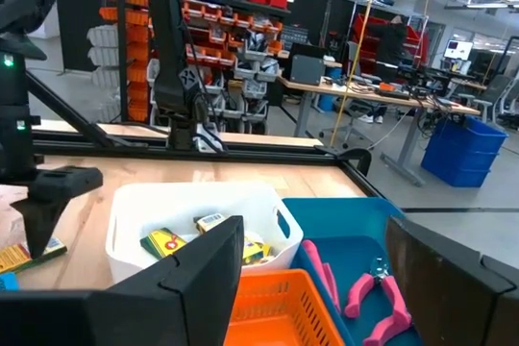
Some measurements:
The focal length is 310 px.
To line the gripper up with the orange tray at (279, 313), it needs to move 15 millimeters left.
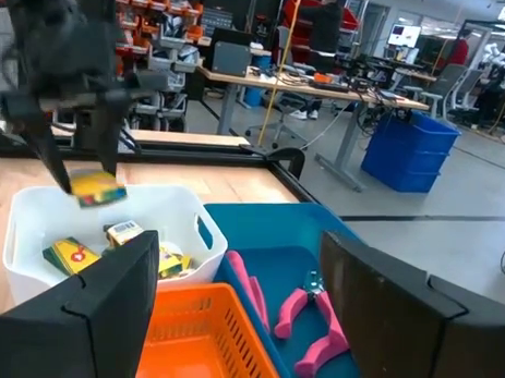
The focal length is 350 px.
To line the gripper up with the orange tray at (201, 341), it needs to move 13 millimeters left.
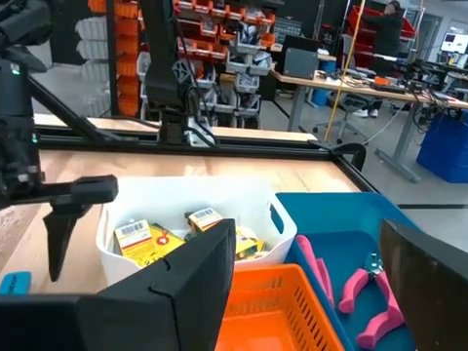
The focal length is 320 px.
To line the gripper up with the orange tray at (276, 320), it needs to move 10 millimeters left.
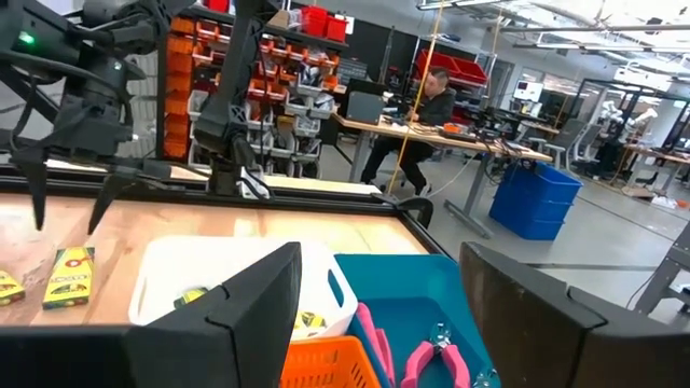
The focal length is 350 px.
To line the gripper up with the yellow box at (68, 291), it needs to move 304 millimeters left.
